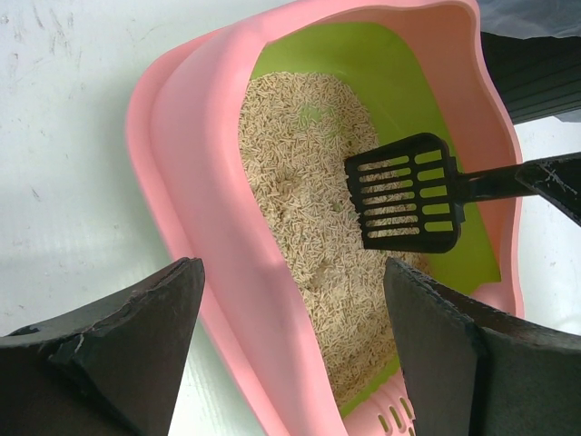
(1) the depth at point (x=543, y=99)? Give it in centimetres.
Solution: 33
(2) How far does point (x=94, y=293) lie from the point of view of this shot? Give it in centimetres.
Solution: 25
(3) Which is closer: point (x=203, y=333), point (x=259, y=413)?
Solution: point (x=259, y=413)
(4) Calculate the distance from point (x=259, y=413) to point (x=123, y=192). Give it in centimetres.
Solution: 18
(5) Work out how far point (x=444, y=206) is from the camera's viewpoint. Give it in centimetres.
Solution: 29
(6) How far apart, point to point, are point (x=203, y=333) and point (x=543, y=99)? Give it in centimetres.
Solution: 37
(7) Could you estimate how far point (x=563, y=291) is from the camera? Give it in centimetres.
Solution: 56
